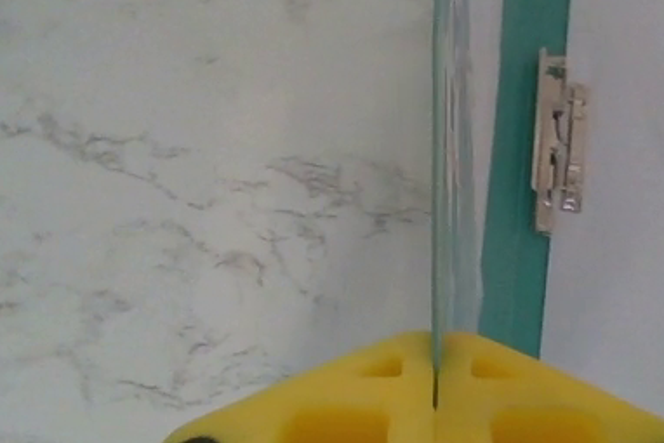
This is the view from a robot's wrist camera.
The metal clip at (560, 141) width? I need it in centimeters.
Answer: I'd say 2.7 cm.
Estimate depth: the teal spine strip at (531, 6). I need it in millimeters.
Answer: Somewhere near 375 mm.
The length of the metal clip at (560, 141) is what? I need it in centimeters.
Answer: About 9.0 cm.
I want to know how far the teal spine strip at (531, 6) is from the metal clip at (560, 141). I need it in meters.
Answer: Roughly 0.079 m in a straight line.
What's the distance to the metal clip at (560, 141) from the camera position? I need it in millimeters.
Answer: Around 353 mm.
